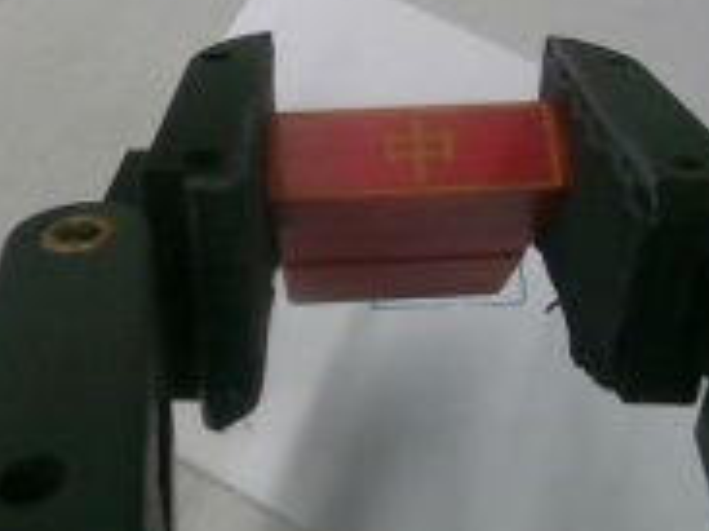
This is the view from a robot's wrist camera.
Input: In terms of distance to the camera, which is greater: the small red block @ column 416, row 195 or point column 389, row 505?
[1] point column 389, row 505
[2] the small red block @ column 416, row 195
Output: 1
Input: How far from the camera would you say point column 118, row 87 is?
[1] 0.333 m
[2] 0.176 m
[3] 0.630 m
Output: 2
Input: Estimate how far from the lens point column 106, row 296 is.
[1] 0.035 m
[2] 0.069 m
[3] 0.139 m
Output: 2
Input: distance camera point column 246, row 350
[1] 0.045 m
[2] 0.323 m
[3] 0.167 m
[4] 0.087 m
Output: 4
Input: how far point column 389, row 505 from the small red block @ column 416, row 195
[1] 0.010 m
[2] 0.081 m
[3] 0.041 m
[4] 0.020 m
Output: 2
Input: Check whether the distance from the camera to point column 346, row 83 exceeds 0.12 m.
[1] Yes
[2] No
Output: 1
